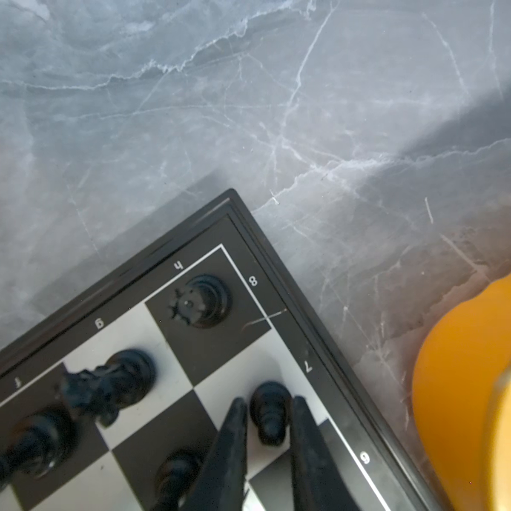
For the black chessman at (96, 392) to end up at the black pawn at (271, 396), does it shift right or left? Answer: Right
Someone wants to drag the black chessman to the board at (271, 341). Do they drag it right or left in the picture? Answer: Right
